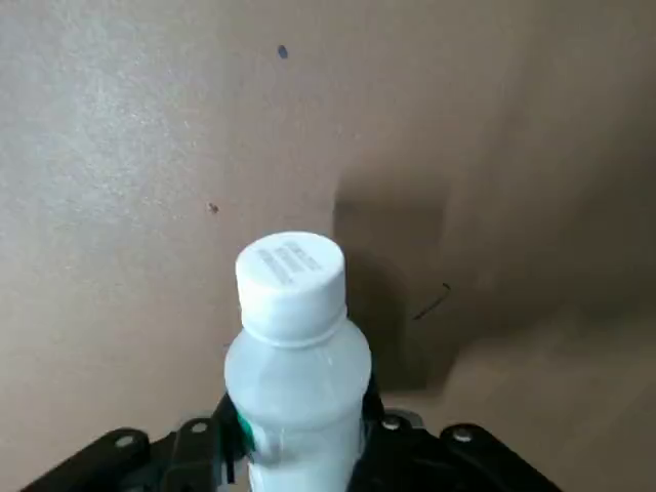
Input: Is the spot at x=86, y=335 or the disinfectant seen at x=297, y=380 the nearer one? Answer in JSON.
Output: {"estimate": "disinfectant seen at x=297, y=380"}
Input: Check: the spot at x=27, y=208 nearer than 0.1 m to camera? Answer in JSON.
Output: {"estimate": false}
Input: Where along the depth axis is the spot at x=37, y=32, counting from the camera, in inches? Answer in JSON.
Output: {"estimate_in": 4.5}
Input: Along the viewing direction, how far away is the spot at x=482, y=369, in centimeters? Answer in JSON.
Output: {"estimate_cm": 16.1}
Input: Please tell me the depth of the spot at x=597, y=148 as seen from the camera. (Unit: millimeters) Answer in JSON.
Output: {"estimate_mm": 110}
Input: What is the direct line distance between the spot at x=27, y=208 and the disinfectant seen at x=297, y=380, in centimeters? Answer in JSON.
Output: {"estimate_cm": 12.4}
